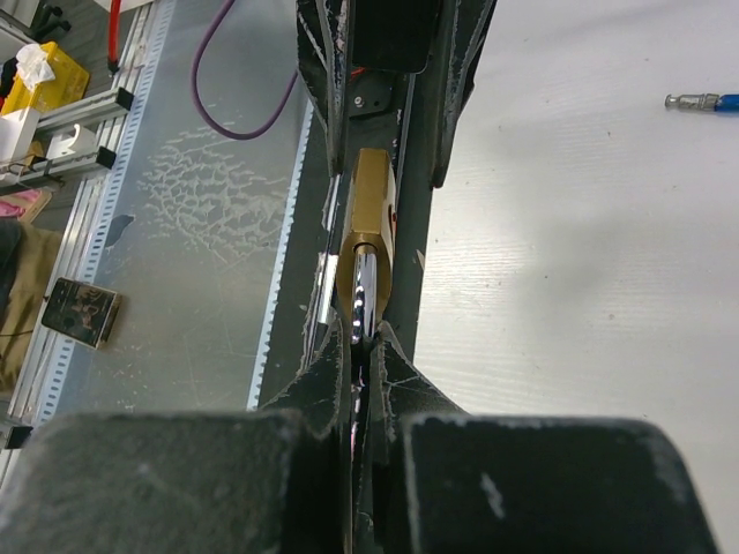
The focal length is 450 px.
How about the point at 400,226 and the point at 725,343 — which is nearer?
the point at 725,343

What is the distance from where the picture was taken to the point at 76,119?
778 millimetres

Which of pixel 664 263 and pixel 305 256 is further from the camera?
pixel 305 256

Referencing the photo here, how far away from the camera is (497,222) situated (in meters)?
0.386

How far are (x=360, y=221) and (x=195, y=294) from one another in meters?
0.456

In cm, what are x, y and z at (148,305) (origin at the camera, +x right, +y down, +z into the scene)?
(-28.0, 3.4, 56.9)

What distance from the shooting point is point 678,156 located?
13.05 inches

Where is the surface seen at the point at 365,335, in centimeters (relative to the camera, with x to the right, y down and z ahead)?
(-0.1, 1.5, 12.0)

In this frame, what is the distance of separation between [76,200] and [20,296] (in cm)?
28.2

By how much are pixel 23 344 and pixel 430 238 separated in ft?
2.655

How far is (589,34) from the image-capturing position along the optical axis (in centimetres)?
39.2

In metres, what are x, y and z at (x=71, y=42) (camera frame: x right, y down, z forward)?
(-2.058, -1.631, 3.078)

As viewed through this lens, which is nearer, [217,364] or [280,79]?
[217,364]

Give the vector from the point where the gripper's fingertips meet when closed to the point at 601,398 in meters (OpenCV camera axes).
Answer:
(0.164, 0.067, 0.163)

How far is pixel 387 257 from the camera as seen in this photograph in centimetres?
13.1

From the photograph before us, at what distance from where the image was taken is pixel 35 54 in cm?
260.3

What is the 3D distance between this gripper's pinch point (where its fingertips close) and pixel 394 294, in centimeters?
27.2

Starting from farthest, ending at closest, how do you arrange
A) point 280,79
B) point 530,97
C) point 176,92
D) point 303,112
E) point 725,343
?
point 176,92 > point 280,79 > point 303,112 > point 530,97 > point 725,343

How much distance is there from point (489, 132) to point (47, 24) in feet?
13.567

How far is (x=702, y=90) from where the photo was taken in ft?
1.104

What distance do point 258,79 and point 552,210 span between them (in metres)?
0.429

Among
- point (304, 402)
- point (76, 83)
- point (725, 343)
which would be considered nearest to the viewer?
point (304, 402)

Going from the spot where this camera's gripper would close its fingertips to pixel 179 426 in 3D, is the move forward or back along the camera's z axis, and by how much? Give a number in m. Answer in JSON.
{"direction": "back", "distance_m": 0.115}

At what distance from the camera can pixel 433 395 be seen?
0.283 feet

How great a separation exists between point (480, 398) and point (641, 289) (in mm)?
141

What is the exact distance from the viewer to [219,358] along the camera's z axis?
1.599 feet

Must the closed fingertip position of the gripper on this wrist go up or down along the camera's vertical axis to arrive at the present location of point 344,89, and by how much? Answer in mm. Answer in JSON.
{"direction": "up", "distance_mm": 83}
